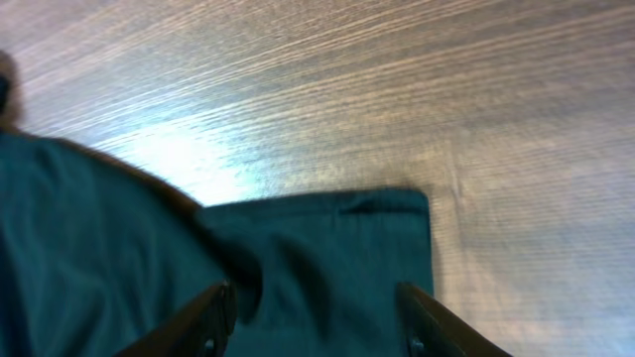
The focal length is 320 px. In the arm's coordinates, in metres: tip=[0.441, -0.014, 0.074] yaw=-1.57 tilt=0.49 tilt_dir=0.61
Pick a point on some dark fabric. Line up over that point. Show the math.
Dark fabric: pixel (109, 261)
Spot straight below the gripper: (360, 236)
Offset right in the image ≈ -0.186 m
Offset up in the image ≈ -0.032 m
Image right, in the arm's axes = (cos(yaw), sin(yaw)) = (cos(-1.57), sin(-1.57)) = (0.001, -1.000)
Image up, in the arm's axes = (-sin(yaw), cos(yaw)) = (1.000, 0.001)
Move = offset right * image right + offset up * image up = -0.186 * (0.001, -1.000) + (-0.032) * (1.000, 0.001) = (-0.032, 0.186) m
Target = tip + move = (0.441, -0.014) + (-0.032, 0.186) = (0.409, 0.172) m
Length of the move = sqrt((-0.032)^2 + 0.186^2) = 0.189 m
Lined up before moving (within 0.02 m)? 0.189 >= 0.02, so no
